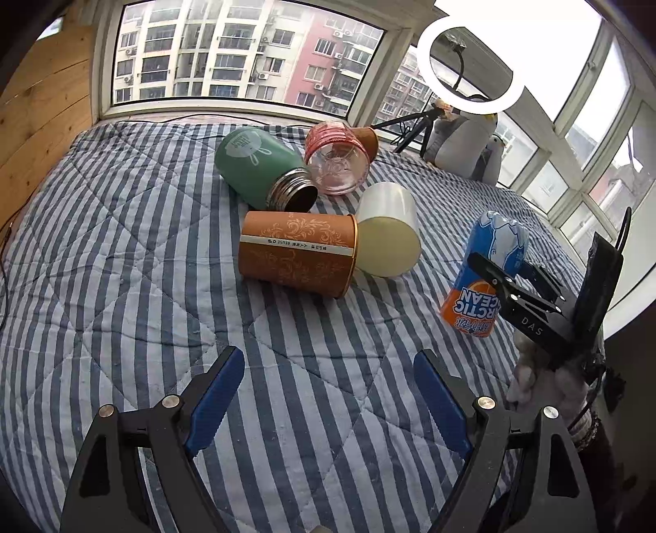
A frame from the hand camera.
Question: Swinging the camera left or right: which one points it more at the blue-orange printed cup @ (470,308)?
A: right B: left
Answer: A

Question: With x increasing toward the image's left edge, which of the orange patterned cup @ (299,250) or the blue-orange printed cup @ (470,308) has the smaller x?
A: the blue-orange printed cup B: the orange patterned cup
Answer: A

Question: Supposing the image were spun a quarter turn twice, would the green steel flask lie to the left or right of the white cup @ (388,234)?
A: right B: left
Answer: A

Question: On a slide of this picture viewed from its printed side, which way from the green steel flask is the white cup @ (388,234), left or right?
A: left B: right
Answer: B

